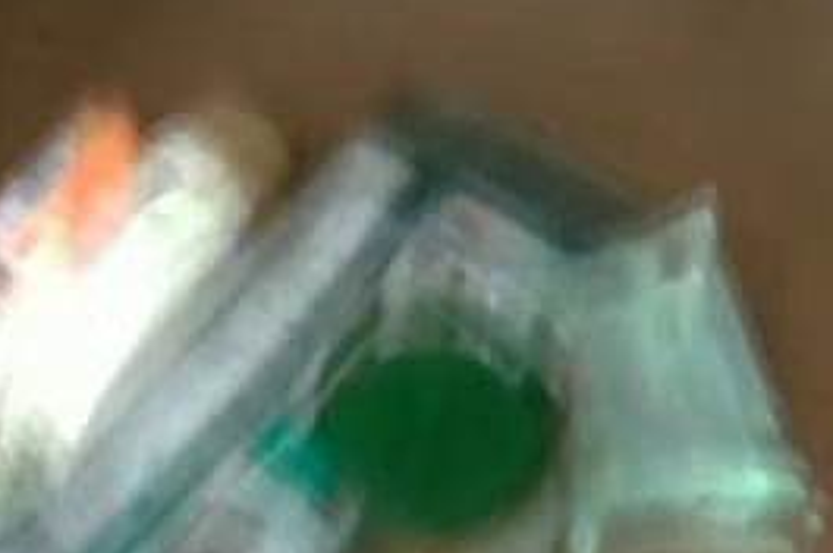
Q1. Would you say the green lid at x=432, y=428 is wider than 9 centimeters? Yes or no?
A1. No.

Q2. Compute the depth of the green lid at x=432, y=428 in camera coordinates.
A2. The green lid at x=432, y=428 sits about 27.8 centimeters away.

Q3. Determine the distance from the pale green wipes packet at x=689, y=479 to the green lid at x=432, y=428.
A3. That's roughly 8.0 centimeters.

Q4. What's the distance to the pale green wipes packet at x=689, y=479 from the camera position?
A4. It's about 29.9 centimeters away.

